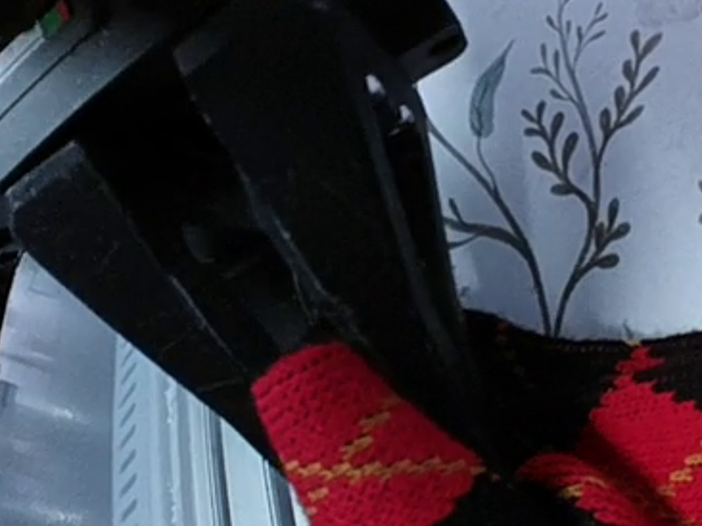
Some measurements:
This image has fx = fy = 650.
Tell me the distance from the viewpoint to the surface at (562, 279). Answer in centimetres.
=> 11.8
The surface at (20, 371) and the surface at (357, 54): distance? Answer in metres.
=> 0.535
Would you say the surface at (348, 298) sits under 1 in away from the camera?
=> no
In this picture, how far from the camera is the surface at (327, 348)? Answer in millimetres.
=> 83
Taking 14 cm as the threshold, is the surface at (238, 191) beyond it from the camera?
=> no
